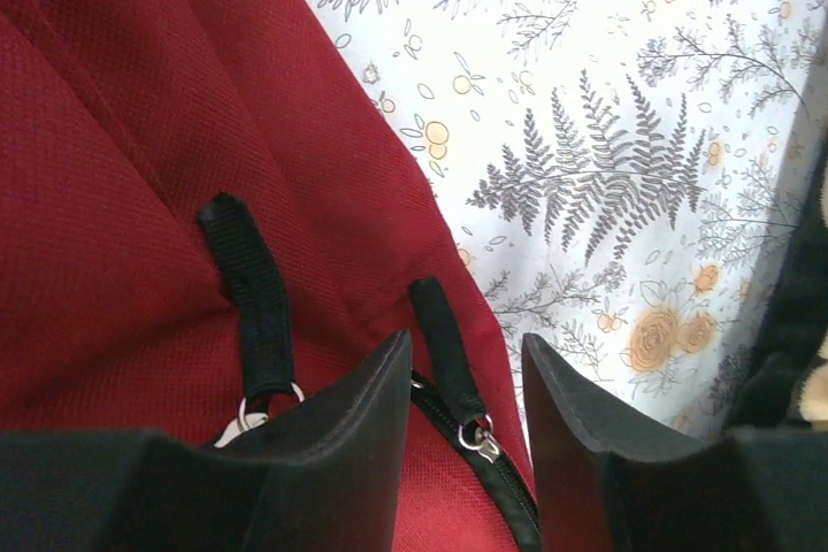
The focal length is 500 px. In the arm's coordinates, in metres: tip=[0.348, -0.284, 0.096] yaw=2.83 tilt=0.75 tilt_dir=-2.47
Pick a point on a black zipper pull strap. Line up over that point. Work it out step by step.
Black zipper pull strap: pixel (238, 247)
Spot straight below the gripper: (448, 327)
Offset right in the image: about -0.059 m
Offset up in the image: about 0.029 m
Image right, in the arm's axes = (cos(yaw), sin(yaw)) = (cos(2.83), sin(2.83)) = (-0.952, 0.307)
Image up, in the arm's axes = (-sin(yaw), cos(yaw)) = (-0.307, -0.952)
Move = offset right * image right + offset up * image up = -0.059 * (-0.952, 0.307) + 0.029 * (-0.307, -0.952) = (0.047, -0.046) m
Goal = tip + move = (0.348, -0.284) + (0.047, -0.046) = (0.395, -0.330) m
Length of the move = sqrt(0.047^2 + (-0.046)^2) = 0.066 m
Lined up before moving (within 0.02 m)? 0.066 >= 0.02, so no
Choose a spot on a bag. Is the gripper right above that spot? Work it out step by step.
Bag: pixel (177, 108)
Spot straight below the gripper: (448, 327)
Offset right in the image: about -0.070 m
Offset up in the image: about 0.067 m
Image right, in the arm's axes = (cos(yaw), sin(yaw)) = (cos(2.83), sin(2.83)) = (-0.952, 0.307)
Image up, in the arm's axes = (-sin(yaw), cos(yaw)) = (-0.307, -0.952)
Move = offset right * image right + offset up * image up = -0.070 * (-0.952, 0.307) + 0.067 * (-0.307, -0.952) = (0.046, -0.085) m
Goal = tip + move = (0.348, -0.284) + (0.046, -0.085) = (0.394, -0.369) m
Length of the move = sqrt(0.046^2 + (-0.085)^2) = 0.097 m
Lined up (within 0.02 m)? 0.097 >= 0.02, so no
